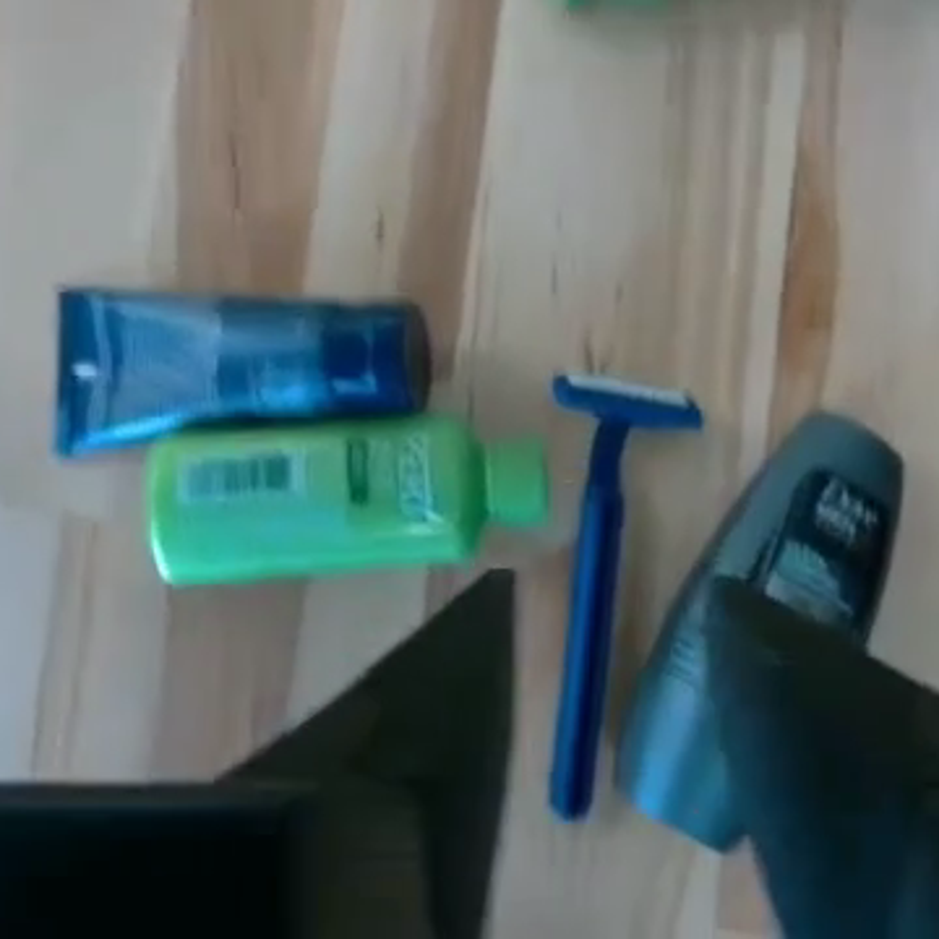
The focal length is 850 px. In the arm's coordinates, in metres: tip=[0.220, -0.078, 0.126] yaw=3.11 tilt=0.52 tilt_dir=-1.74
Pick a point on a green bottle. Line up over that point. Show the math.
Green bottle: at (366, 494)
Spot straight below the gripper: (536, 622)
Gap right in the picture ~ -0.044 m
Gap up in the picture ~ 0.033 m
Picture right, in the arm's axes = (cos(yaw), sin(yaw)) = (cos(3.11), sin(3.11)) = (-1.000, 0.032)
Picture up, in the arm's axes = (-sin(yaw), cos(yaw)) = (-0.032, -1.000)
Move = gap right * picture right + gap up * picture up = -0.044 * (-1.000, 0.032) + 0.033 * (-0.032, -1.000) = (0.043, -0.034) m
Target = tip + move = (0.220, -0.078) + (0.043, -0.034) = (0.263, -0.112) m
Distance to move = sqrt(0.043**2 + (-0.034)**2) = 0.055 m
Lined up already (within 0.02 m)? 0.055 >= 0.02, so no
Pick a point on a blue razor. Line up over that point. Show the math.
Blue razor: at (627, 405)
Spot straight below the gripper: (536, 622)
Gap right in the picture ~ 0.023 m
Gap up in the picture ~ 0.058 m
Picture right, in the arm's axes = (cos(yaw), sin(yaw)) = (cos(3.11), sin(3.11)) = (-1.000, 0.032)
Picture up, in the arm's axes = (-sin(yaw), cos(yaw)) = (-0.032, -1.000)
Move = gap right * picture right + gap up * picture up = 0.023 * (-1.000, 0.032) + 0.058 * (-0.032, -1.000) = (-0.025, -0.057) m
Target = tip + move = (0.220, -0.078) + (-0.025, -0.057) = (0.195, -0.135) m
Distance to move = sqrt((-0.025)**2 + (-0.057)**2) = 0.062 m
Lined up already (within 0.02 m)? 0.062 >= 0.02, so no
